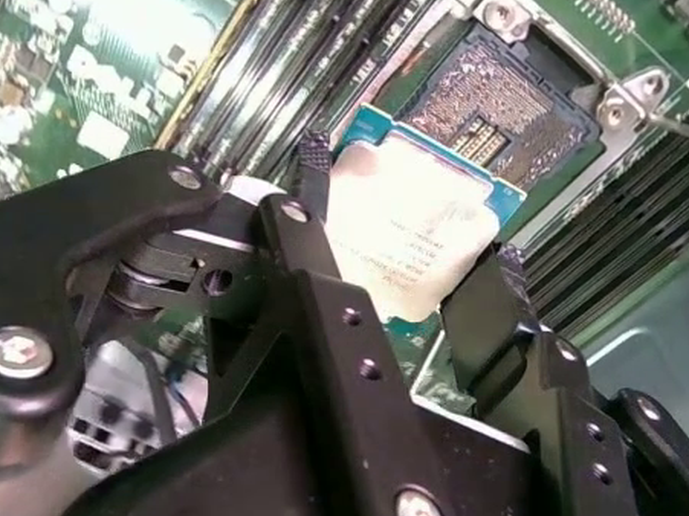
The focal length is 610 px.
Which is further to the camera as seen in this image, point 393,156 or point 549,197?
point 549,197

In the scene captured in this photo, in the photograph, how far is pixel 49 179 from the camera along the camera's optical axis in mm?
203

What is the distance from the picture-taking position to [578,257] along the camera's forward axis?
20.9 centimetres

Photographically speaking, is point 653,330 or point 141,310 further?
point 653,330

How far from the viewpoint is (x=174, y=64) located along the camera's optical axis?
0.589ft

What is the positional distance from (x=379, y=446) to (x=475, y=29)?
134mm

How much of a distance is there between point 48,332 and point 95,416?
9.45 inches

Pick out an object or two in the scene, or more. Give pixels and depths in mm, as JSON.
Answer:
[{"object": "cpu", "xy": [419, 231], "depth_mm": 145}]

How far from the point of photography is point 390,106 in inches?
7.18

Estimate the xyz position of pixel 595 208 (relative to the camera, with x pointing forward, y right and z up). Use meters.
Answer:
(0.199, 0.083, 0.016)

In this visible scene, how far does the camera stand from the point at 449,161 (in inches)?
5.52

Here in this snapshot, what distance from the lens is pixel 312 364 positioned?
76 millimetres

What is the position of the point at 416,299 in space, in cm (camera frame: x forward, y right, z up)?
(15.7, 1.9, -1.1)

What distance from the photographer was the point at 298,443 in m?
0.071

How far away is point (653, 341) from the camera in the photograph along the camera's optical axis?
21.0cm

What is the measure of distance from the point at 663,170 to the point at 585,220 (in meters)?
0.028

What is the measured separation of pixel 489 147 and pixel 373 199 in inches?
2.48

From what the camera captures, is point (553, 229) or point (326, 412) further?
point (553, 229)
